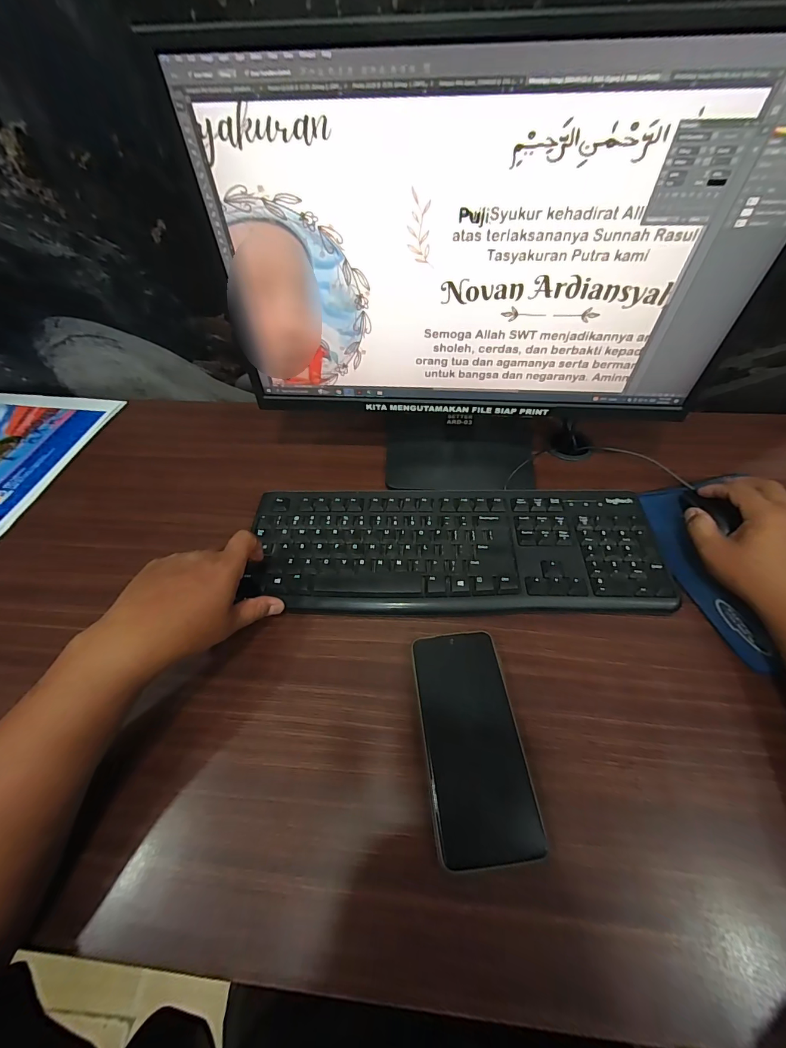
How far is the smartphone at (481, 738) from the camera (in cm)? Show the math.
Edges: (459, 633), (495, 867)
Physical size parallel to the image plane ≈ 19.2 cm
Size in pixels = √((495 − 459)² + (867 − 633)²) = 237 px
Focal length ≈ 380 px
Depth = focal length × physical size ÷ size in pixels = 380 × 19.2 ÷ 237 = 30.8 cm
